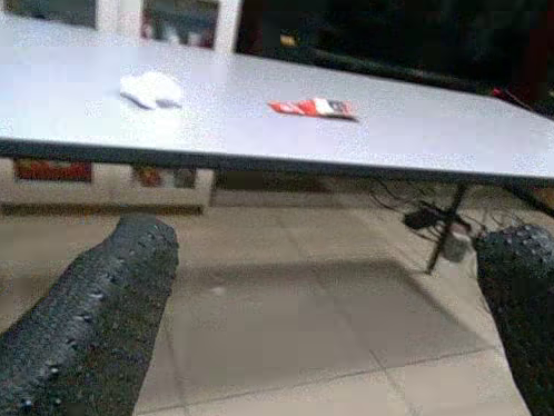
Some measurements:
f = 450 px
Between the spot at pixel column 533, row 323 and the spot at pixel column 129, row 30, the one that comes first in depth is the spot at pixel column 533, row 323.
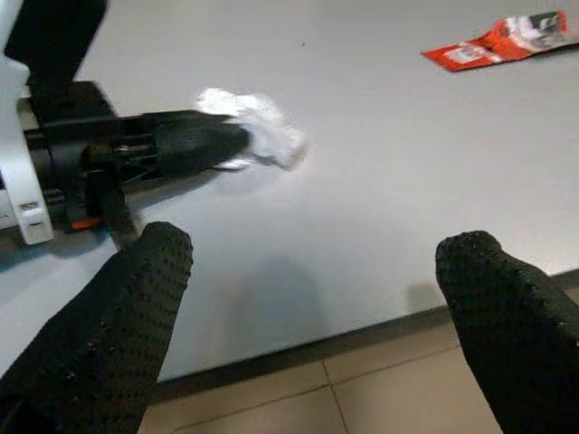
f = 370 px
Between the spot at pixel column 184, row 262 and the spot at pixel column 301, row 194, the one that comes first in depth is the spot at pixel column 184, row 262.
